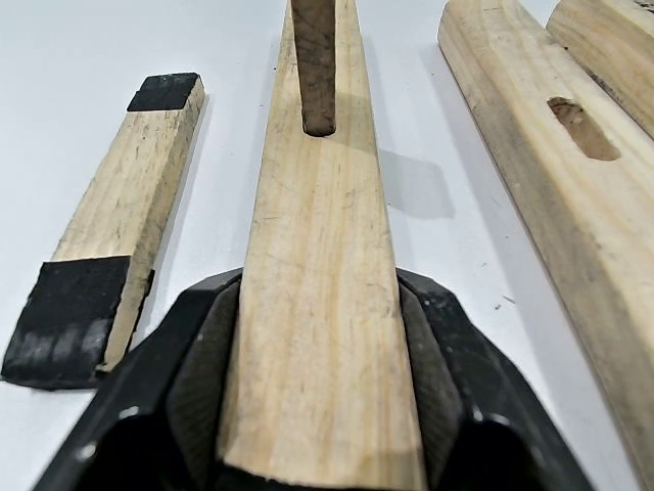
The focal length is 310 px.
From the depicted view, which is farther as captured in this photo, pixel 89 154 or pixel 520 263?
pixel 89 154

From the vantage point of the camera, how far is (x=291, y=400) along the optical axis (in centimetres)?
6.4

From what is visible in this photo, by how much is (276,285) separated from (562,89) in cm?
11.2

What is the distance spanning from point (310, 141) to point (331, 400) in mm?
78

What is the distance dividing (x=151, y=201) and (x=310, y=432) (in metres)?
0.08

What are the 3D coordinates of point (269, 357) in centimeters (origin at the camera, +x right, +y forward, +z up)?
(-1.3, 6.9, -2.1)

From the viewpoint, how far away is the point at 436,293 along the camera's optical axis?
7.3 cm

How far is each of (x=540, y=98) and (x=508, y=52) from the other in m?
0.03

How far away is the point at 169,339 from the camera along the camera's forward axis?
61 millimetres

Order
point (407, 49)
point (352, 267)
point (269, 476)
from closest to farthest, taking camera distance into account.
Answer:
point (269, 476) → point (352, 267) → point (407, 49)

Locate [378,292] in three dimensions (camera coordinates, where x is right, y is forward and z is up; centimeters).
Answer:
(1.3, 7.5, -0.7)

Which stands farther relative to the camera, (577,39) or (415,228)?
(577,39)

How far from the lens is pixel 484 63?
0.12 metres

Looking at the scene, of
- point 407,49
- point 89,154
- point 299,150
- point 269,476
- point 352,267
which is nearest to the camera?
point 269,476

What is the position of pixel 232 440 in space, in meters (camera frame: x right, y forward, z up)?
(-0.019, 0.062, -0.035)

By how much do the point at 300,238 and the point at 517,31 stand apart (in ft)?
0.41

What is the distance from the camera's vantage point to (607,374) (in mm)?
71

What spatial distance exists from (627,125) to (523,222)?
3.8 cm

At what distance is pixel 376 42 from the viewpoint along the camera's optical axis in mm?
170

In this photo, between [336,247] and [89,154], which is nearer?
[336,247]

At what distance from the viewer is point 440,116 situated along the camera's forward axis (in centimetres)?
13.6

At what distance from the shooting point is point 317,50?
8.0 centimetres

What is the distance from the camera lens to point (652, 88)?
118 mm
